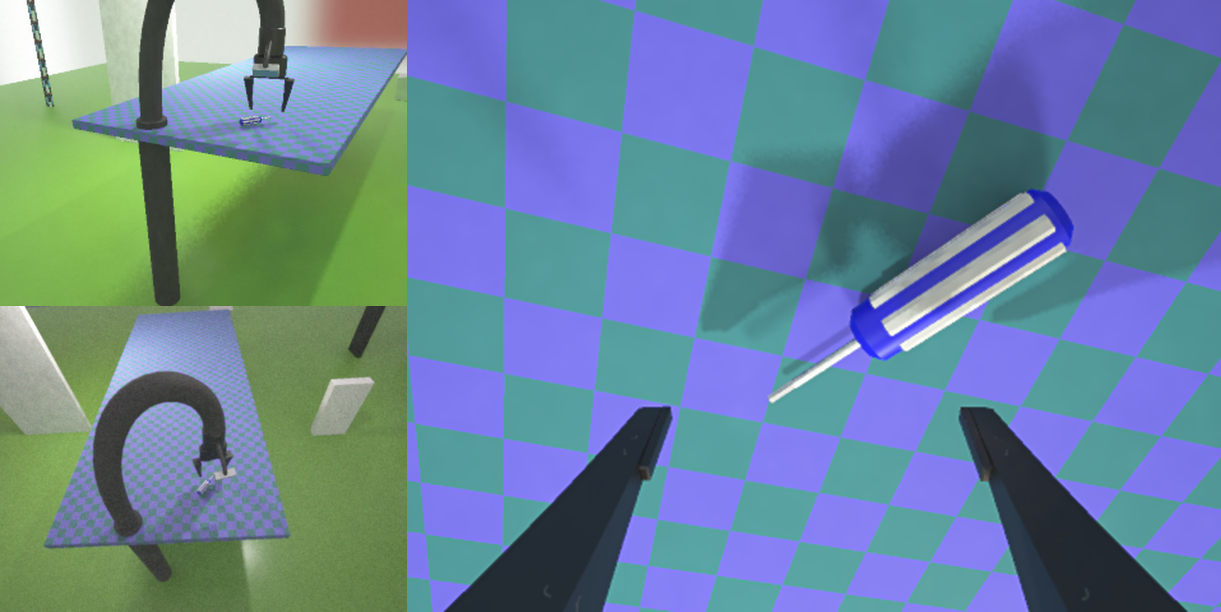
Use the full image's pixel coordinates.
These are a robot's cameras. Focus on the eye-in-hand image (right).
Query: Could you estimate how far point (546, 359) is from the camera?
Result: 178 mm.
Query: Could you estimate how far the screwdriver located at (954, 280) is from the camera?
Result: 148 mm.
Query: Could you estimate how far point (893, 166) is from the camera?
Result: 152 mm.
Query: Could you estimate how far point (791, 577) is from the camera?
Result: 236 mm.
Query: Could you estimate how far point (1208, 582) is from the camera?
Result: 249 mm.
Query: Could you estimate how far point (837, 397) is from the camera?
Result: 190 mm.
